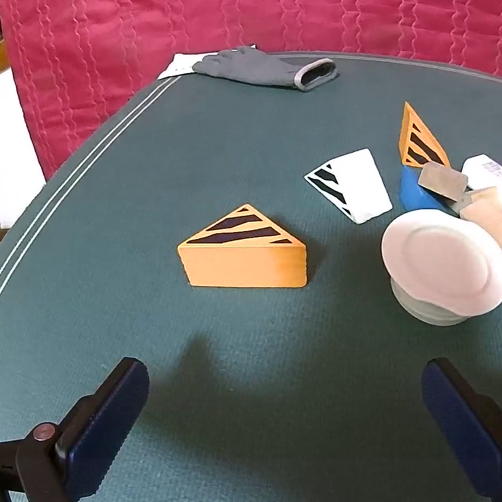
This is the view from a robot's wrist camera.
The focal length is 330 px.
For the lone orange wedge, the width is 1.5 inches.
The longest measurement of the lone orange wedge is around 2.2 inches.
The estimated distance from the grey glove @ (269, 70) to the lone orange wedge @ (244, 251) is 12.2 inches.
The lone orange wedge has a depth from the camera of 5.7 inches.
